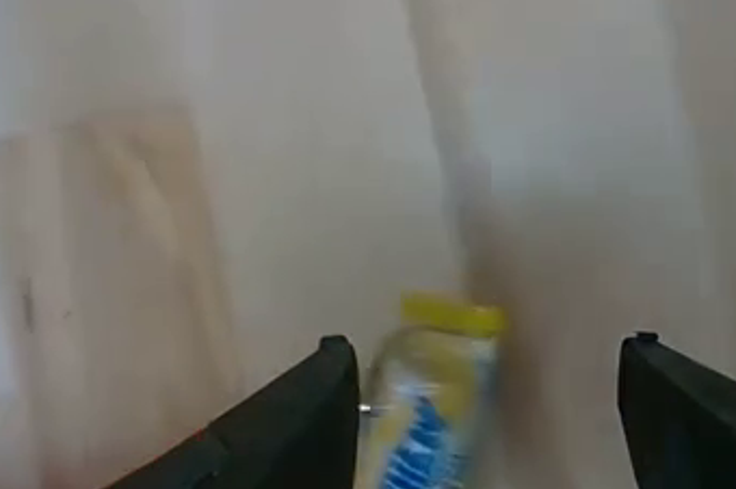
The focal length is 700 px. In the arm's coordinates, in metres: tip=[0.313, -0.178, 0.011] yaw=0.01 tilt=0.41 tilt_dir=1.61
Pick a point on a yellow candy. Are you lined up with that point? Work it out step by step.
Yellow candy: at (412, 477)
Where the gripper would land: (488, 359)
Error right in the picture ≈ -0.013 m
Error up in the picture ≈ -0.020 m
Picture right, in the arm's axes = (cos(yaw), sin(yaw)) = (cos(0.01), sin(0.01)) = (1.000, 0.010)
Picture up, in the arm's axes = (-sin(yaw), cos(yaw)) = (-0.010, 1.000)
Move = error right · picture right + error up · picture up = -0.013 · (1.000, 0.010) + (-0.020) · (-0.010, 1.000) = (-0.013, -0.020) m
New position = tip + move = (0.313, -0.178) + (-0.013, -0.020) = (0.300, -0.198) m
Distance to move = √((-0.013)² + (-0.020)²) = 0.024 m
Lined up (within 0.02 m)? 0.024 ≥ 0.02, so no
